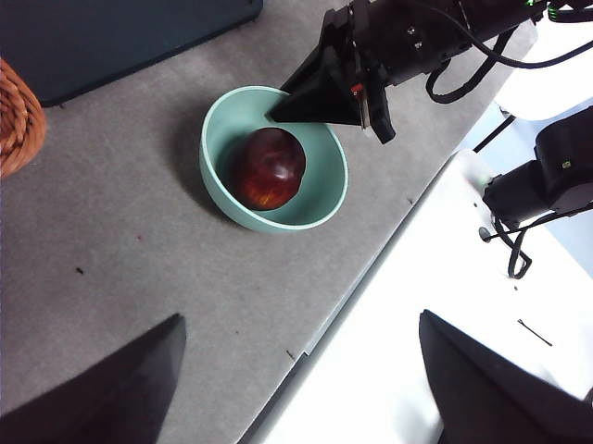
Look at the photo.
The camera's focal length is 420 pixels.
Not the length, the width: how wide is the glossy dark maroon plum located at column 269, row 162? Answer in a sentence.
=> I'd say 58 mm.
Is it the teal bowl located at column 239, row 113 or the brown wicker basket located at column 21, row 113 that's closer to the camera? Tell me briefly.
=> Closer: the brown wicker basket
How far does the glossy dark maroon plum located at column 269, row 162 lie from the point of view of this shot? Answer in a sentence.
=> It's about 306 mm away.
